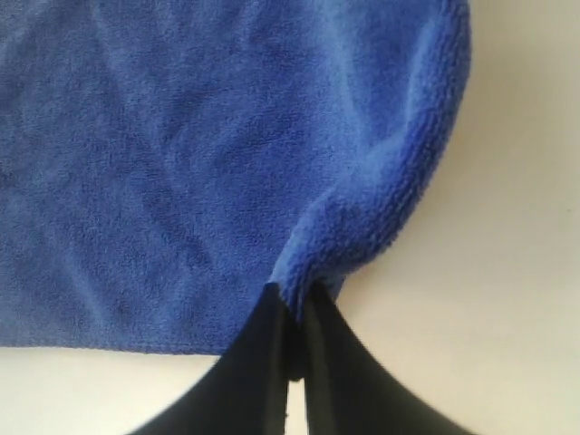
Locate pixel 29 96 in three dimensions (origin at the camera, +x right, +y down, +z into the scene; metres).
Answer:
(-0.131, -0.051, 0.227)

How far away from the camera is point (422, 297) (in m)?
0.165

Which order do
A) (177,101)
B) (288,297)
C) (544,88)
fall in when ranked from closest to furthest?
(288,297) < (544,88) < (177,101)

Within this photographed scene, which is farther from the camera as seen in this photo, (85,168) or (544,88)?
(85,168)

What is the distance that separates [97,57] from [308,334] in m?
0.184

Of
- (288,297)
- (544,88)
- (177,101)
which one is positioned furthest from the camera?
(177,101)

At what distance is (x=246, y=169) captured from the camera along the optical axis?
0.646ft

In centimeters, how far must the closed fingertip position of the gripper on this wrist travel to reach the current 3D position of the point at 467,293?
7.3

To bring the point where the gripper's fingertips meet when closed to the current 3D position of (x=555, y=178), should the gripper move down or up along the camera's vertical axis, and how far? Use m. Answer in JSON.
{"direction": "up", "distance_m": 0.038}

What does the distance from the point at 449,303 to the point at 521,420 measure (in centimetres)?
4.3

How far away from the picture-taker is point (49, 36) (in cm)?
22.3

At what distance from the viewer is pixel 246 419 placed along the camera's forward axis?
0.203ft

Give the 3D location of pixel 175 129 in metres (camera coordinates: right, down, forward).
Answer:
(-0.052, -0.031, 0.205)

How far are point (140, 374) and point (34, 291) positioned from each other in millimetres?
69

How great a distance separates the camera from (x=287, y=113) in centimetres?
19.1

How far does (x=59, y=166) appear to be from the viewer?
22.3 cm

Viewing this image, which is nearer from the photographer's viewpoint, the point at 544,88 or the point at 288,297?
the point at 288,297

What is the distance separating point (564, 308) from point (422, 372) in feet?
0.173

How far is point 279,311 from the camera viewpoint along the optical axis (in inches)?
3.86

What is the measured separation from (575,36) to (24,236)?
253 millimetres

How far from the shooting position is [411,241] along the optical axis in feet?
0.545

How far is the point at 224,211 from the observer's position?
199mm

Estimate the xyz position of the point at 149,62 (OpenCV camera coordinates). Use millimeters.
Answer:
(-64, -61, 206)

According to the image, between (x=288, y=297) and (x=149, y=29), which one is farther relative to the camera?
(x=149, y=29)

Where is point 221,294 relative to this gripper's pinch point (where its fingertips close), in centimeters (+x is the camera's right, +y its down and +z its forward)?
(-3.1, 1.1, 7.7)

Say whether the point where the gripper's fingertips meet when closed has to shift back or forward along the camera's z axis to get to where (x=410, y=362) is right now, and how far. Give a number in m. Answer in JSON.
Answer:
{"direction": "forward", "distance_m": 0.047}

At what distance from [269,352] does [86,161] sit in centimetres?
17.3
